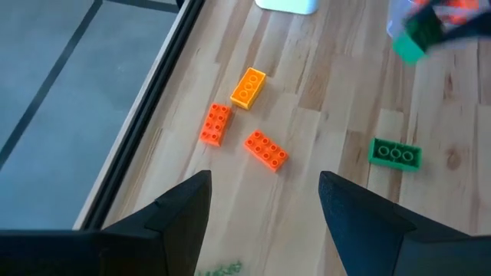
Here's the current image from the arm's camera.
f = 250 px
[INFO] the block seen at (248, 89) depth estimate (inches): 16.1
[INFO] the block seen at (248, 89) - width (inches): 1.5
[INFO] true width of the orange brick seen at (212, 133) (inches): 1.3
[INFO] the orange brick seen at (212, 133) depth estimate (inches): 15.3
